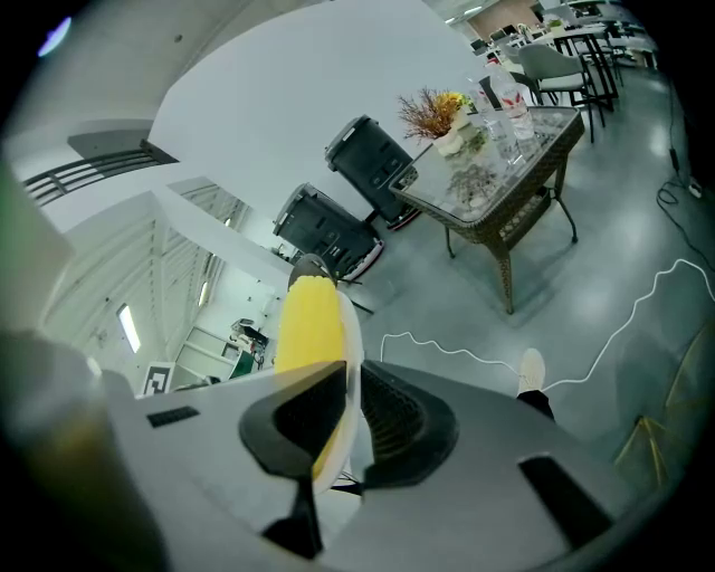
[request] how much behind pixel x=360, y=187 is pixel x=286, y=287
A rough figure will do. Spell it out.
[reply] twenty-seven centimetres
[request] Is pixel x=445, y=277 nearer the camera than pixel x=304, y=153 is?
[reply] yes
[request] What's the depth of pixel x=382, y=416 in this frame? A rough figure will do. Spell it out.
[reply] eight centimetres
[request] Give me the depth of pixel x=285, y=144. A rough figure will do. Spell it out.
[reply] one hundred sixty-two centimetres
[request] How distant is pixel x=445, y=277 from pixel x=382, y=416? A rough figure will do. Spell it out.
[reply] one hundred fifteen centimetres
